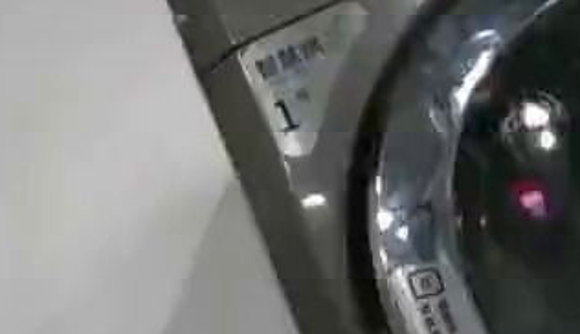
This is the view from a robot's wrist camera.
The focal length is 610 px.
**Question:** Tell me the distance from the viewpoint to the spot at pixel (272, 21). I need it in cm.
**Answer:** 59.1 cm

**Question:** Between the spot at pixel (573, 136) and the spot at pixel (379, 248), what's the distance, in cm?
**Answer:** 22.3 cm

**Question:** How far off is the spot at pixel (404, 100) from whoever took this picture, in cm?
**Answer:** 54.8 cm

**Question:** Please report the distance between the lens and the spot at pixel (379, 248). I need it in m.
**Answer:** 0.527 m

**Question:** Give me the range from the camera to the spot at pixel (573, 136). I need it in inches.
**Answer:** 23.4 in

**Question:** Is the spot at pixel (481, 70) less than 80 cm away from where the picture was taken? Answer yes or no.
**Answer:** Yes

